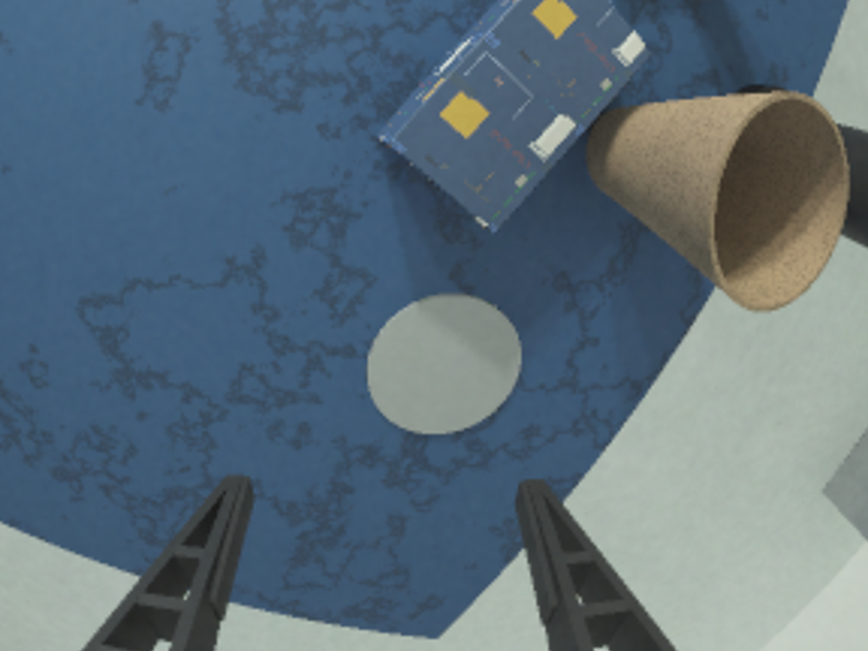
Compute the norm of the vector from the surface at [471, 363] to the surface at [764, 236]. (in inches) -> 7 inches
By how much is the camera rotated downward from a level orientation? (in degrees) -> 62°
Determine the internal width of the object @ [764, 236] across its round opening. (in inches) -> 3 inches
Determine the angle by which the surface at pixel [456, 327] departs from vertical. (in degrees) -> 90°
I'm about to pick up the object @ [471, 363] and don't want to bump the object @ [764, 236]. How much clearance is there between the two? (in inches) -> 3 inches
